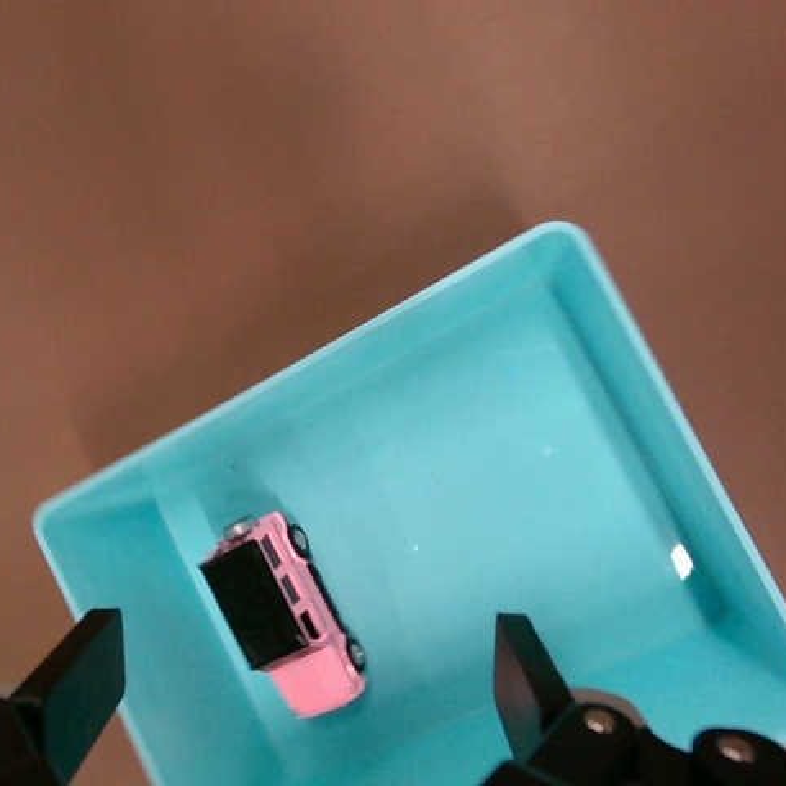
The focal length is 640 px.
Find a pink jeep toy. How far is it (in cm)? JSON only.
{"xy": [262, 577], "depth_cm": 36.0}
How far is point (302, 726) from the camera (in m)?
0.410
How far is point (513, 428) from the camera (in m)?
0.372
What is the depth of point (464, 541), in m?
0.382
